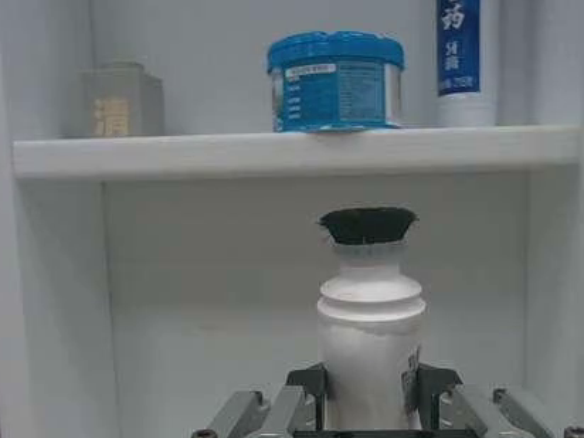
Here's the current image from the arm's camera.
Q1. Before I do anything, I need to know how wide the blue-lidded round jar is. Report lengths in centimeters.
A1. ~5.8 centimeters

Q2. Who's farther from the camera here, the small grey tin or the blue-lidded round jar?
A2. the small grey tin

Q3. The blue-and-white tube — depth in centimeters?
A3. ~30.3 centimeters

